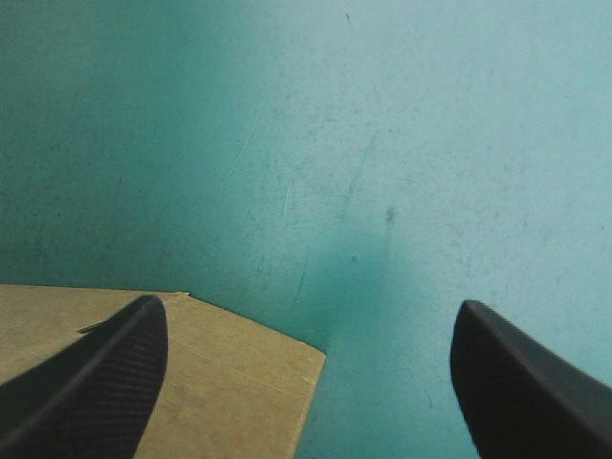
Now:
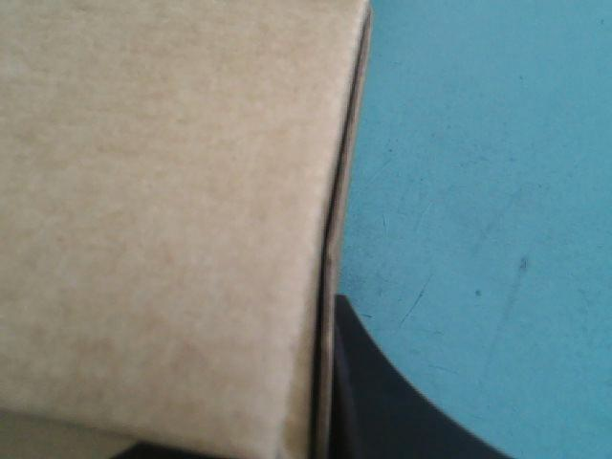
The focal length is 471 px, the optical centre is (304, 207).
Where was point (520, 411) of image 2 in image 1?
[416, 354]
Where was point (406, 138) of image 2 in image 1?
[250, 122]
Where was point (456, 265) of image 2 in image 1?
[328, 237]
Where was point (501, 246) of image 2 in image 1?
[366, 204]
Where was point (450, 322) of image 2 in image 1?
[336, 294]
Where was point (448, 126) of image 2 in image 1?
[288, 96]
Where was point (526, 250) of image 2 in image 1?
[390, 201]
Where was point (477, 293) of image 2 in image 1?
[354, 259]
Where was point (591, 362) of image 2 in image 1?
[471, 290]
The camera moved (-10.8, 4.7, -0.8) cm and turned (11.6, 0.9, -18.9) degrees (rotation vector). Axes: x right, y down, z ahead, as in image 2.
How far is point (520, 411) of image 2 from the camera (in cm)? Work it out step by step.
Match in image 1: (416, 354)
Lens distortion: small
Without the rotation = (416, 354) rotated by (-11.6, -0.9, 18.9) degrees = (344, 496)
Disparity in x = 344 − 520 = -176 px
Pixels from centre = 344 − 304 = 40 px
Depth = (focal length × move right − pixels from centre × move ahead) ÷ disparity = (471 × (-10.8) − 40 × (-0.8)) ÷ (-176) = (-5086.8 − (-32)) ÷ (-176) = -5054.8 ÷ (-176) = 28.7 cm
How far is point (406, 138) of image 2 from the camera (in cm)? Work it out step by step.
Match in image 1: (250, 122)
Lens distortion: small
Without the rotation = (250, 122) rotated by (-11.6, -0.9, 18.9) degrees = (258, 203)
Disparity in x = 258 − 406 = -148 px
Pixels from centre = 258 − 304 = -46 px
Depth = (focal length × move right − pixels from centre × move ahead) ÷ disparity = (471 × (-10.8) − (-46) × (-0.8)) ÷ (-148) = (-5086.8 − 36.8) ÷ (-148) = -5123.6 ÷ (-148) = 34.6 cm
